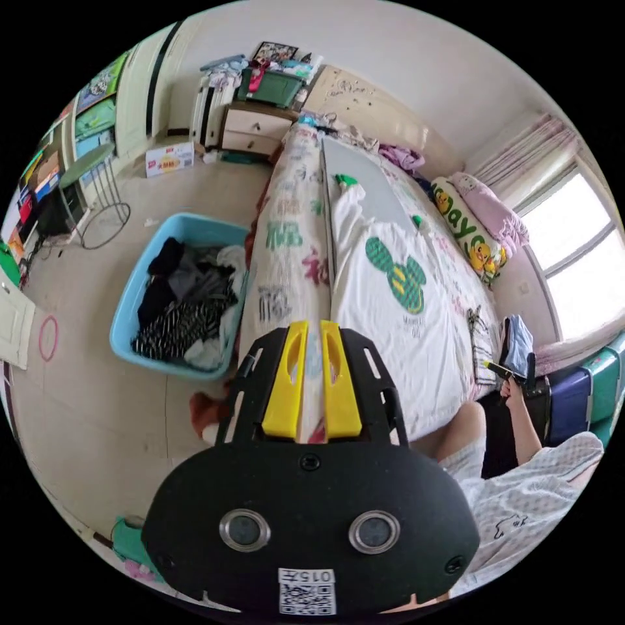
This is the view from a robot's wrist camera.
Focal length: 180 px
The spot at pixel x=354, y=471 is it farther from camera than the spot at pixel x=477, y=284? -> No.
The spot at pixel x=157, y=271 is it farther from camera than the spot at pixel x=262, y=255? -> Yes.
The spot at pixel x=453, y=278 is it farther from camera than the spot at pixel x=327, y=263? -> Yes.
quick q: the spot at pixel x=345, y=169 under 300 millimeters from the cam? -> No.
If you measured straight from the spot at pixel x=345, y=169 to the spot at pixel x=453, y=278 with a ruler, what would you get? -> About 824 millimeters.
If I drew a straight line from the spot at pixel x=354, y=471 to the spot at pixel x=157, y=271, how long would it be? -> About 809 millimeters.
